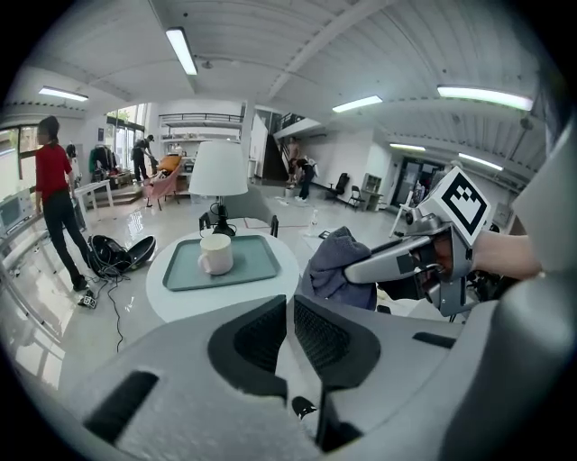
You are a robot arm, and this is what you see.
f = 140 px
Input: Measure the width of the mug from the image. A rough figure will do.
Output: The breadth of the mug is about 3 inches.
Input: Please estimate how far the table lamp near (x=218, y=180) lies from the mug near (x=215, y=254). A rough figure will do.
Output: The table lamp and the mug sit about 9 inches from each other.
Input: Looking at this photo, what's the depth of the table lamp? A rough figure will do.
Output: The distance between the camera and the table lamp comes out to 15 inches.
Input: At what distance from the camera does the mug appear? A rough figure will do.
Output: The z-distance from the camera to the mug is 13 inches.
